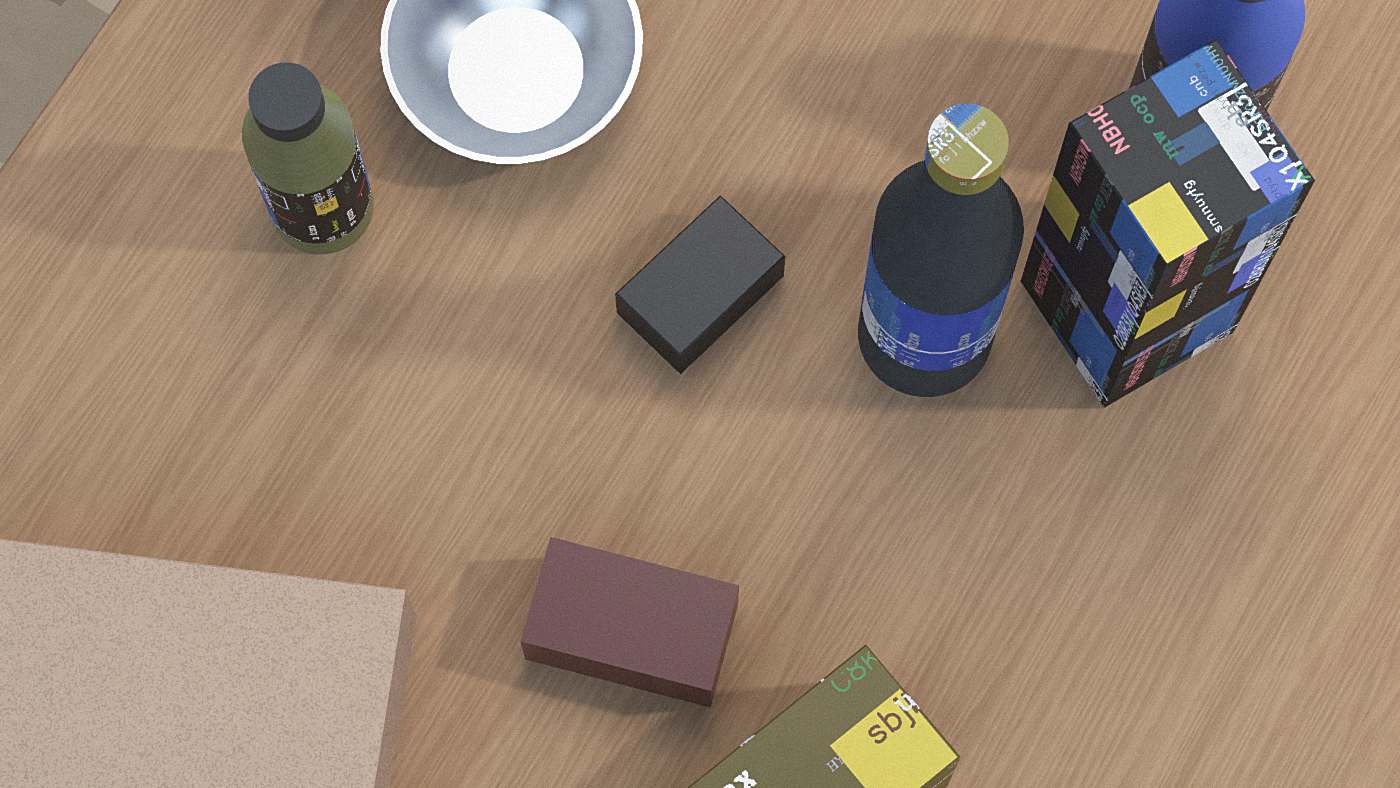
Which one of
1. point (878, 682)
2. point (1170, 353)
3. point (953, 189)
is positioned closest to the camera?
point (953, 189)

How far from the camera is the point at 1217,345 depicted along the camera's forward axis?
53.90 inches

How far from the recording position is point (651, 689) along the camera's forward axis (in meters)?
1.318

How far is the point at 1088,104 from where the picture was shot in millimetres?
1402

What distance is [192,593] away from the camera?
1283 mm

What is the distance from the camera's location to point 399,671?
1.297 m

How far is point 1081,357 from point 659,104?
0.735 ft

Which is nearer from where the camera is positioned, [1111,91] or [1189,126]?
[1189,126]

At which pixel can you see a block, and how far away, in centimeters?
(630, 622), 129.6 centimeters

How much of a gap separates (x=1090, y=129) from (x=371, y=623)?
0.358 meters

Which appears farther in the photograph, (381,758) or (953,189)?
(381,758)

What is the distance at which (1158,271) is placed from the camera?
1.190m

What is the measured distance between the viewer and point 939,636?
1331 millimetres

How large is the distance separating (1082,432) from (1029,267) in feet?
0.250

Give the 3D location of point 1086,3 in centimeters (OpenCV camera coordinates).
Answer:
(17.7, -17.9, 141.7)

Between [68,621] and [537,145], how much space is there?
29.7cm

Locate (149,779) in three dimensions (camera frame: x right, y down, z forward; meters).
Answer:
(-0.225, 0.157, 1.260)

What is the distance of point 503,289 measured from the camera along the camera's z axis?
137.7cm
